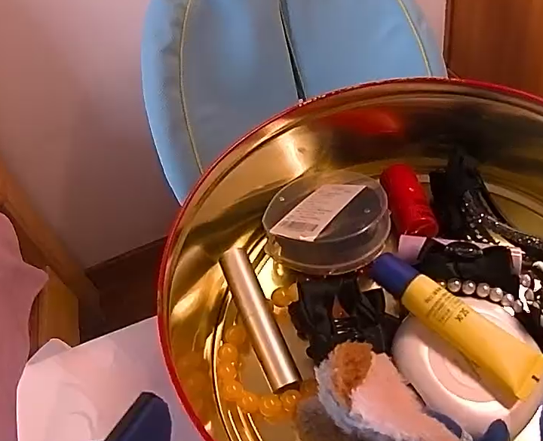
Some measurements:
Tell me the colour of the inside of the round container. The inside of the round container is a shiny gold colour.
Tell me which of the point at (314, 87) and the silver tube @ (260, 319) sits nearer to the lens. the silver tube @ (260, 319)
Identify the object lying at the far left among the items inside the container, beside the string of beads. It is a slim metallic tube with a dark end.
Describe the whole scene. A round tin with a red rim holds a jumble of small items, including tubes, beads, dark hair accessories, a clear round case and something fluffy. Behind it is a light blue padded surface that looks like a chair back, with a pale wall and some wooden furniture around it.
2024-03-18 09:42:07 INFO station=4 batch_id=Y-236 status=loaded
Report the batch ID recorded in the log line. The batch ID recorded in the log line is Y-236.
